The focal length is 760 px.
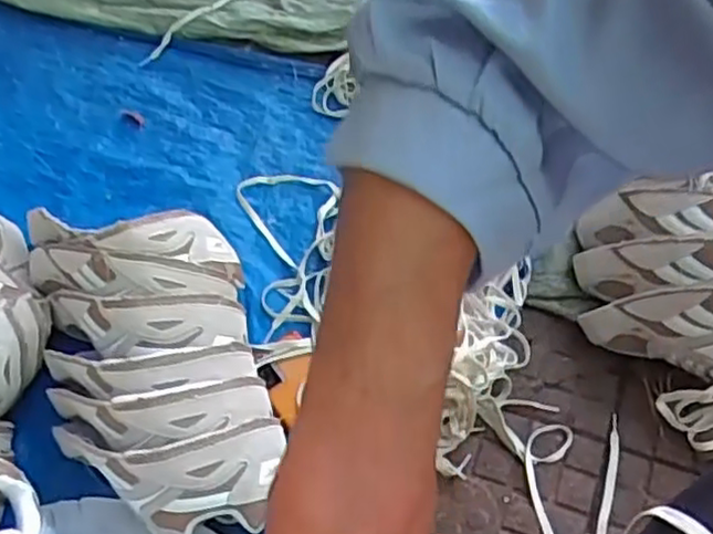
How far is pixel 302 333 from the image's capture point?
0.846 metres

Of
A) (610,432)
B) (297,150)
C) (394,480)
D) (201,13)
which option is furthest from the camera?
(201,13)

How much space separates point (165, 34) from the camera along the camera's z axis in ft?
3.731

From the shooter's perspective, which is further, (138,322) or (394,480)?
(138,322)

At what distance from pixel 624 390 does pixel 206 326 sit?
0.438 metres

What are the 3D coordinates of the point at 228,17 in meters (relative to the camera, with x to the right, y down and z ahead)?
(-0.187, -0.365, 1.131)

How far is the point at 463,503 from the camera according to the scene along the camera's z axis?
732mm

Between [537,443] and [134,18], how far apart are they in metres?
0.851

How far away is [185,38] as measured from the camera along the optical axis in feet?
3.719

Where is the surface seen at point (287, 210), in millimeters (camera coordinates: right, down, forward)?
(-86, -70, 958)

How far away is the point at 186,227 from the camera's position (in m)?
0.770

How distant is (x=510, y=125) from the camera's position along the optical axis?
0.246m

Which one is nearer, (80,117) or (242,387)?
(242,387)

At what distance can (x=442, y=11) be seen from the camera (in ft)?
0.798

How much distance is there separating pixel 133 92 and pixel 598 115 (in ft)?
3.068

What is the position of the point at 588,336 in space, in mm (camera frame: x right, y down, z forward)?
(253, 76, 819)

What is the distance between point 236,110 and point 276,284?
31.2 centimetres

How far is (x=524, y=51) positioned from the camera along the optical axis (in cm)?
24.4

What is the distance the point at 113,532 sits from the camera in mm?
712

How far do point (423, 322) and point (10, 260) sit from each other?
74.9cm

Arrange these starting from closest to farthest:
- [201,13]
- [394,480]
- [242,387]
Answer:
[394,480]
[242,387]
[201,13]

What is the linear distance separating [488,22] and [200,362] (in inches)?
19.33
